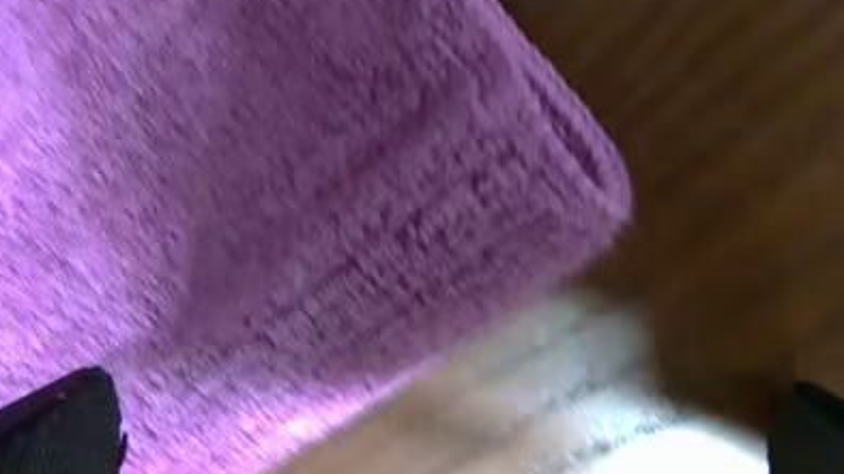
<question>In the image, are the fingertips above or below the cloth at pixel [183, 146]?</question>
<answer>Below.</answer>
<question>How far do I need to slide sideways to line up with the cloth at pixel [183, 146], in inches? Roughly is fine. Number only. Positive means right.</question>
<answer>-2</answer>
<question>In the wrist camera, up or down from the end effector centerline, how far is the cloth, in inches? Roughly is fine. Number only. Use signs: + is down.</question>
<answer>-1</answer>
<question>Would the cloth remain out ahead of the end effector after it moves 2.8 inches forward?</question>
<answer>No.</answer>
